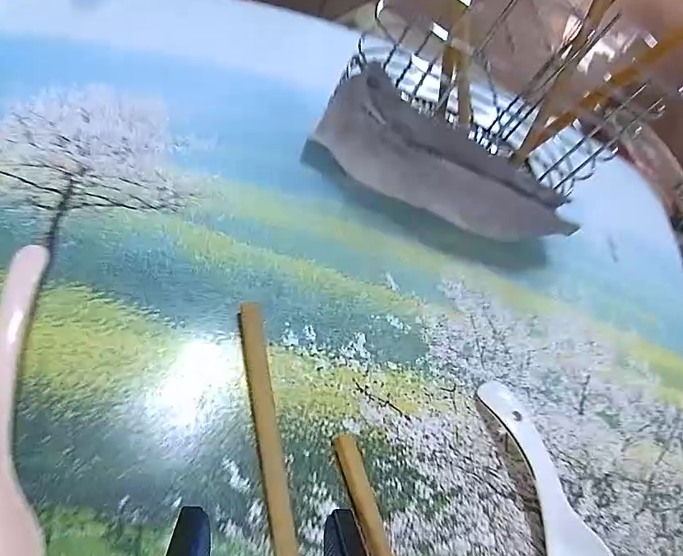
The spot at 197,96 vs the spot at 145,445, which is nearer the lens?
The spot at 145,445
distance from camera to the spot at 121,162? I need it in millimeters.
224 millimeters
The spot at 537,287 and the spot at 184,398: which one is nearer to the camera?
The spot at 184,398
